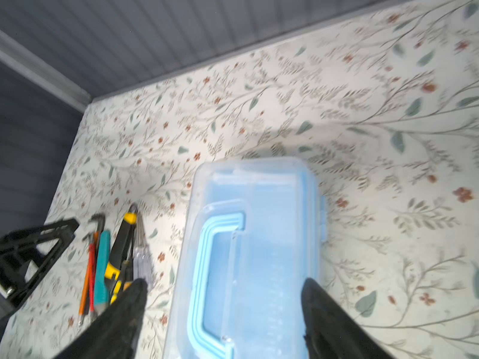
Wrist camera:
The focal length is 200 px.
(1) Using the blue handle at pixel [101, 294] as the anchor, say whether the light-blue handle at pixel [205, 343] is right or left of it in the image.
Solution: right
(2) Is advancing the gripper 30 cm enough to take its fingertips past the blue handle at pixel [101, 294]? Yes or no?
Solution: Yes.
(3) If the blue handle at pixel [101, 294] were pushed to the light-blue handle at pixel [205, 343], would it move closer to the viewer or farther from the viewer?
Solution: closer
